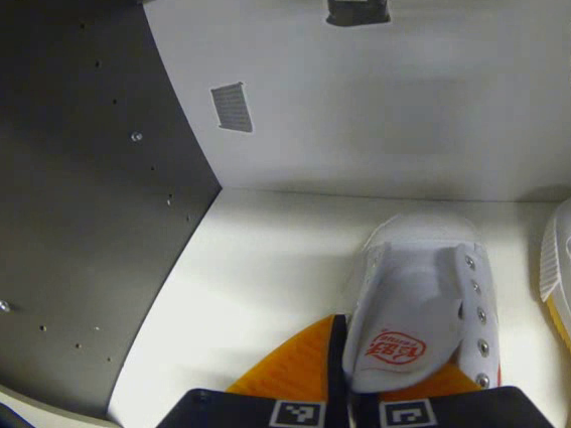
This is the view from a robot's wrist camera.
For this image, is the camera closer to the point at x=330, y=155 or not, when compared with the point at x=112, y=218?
no

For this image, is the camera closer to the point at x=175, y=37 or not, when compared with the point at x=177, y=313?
yes

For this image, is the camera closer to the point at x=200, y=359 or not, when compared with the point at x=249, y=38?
no

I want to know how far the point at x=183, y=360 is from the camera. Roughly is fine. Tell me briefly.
Depth: 214 millimeters.

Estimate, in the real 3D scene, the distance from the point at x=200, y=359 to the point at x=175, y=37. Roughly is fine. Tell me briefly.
261 millimeters or so.

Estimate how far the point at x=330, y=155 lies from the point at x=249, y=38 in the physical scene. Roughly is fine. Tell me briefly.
Best guess: 116 millimeters.

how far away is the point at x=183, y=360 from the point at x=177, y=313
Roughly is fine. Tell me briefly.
The distance is about 45 millimeters.

